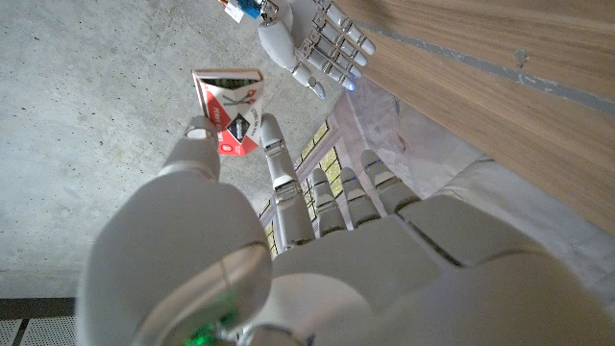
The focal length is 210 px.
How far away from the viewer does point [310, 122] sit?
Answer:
0.943 metres.
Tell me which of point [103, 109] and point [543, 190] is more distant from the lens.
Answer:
Point [103, 109].
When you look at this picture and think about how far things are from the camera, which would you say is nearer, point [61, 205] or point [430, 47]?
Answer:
Point [430, 47].
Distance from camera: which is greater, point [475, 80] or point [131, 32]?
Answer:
Point [131, 32].
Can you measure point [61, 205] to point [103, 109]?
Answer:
0.383 metres.
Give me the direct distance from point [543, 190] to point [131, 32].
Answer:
0.945 metres.
